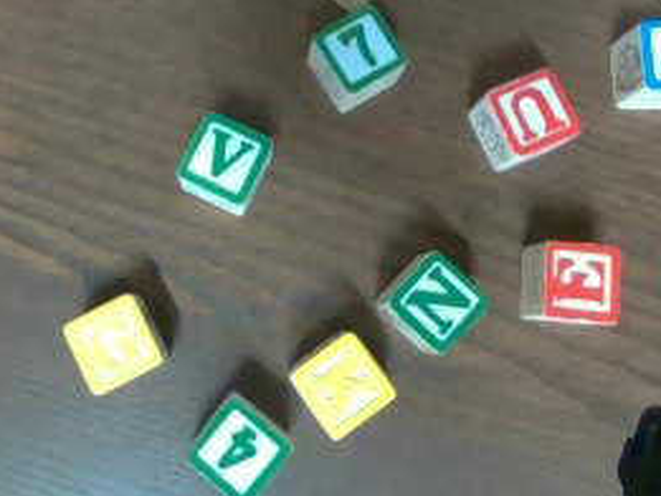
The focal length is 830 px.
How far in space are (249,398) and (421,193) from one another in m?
0.115

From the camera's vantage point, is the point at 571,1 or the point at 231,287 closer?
the point at 231,287

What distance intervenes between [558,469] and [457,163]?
13.2cm

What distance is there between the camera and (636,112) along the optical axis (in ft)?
1.245

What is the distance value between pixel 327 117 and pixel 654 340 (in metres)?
0.166

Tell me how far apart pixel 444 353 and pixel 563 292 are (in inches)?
2.18

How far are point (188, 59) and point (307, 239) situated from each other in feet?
0.317

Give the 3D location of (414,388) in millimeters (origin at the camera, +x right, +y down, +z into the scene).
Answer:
(33, 57, 357)

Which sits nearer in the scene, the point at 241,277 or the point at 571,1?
the point at 241,277

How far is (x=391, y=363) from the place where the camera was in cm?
35.8

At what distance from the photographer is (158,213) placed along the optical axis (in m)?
0.353

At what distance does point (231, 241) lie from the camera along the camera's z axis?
13.97 inches

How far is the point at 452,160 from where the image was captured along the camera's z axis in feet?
1.210

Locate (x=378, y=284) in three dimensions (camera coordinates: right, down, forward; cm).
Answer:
(1.9, 1.5, 36.0)

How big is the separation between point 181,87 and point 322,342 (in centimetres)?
12.8

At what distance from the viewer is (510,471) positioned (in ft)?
1.176

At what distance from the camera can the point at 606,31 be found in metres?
0.382

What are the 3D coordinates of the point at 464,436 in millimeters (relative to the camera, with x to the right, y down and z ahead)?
(53, 77, 358)

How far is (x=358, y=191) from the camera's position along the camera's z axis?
1.191ft

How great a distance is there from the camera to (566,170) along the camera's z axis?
0.374 metres

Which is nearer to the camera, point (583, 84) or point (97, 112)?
point (97, 112)
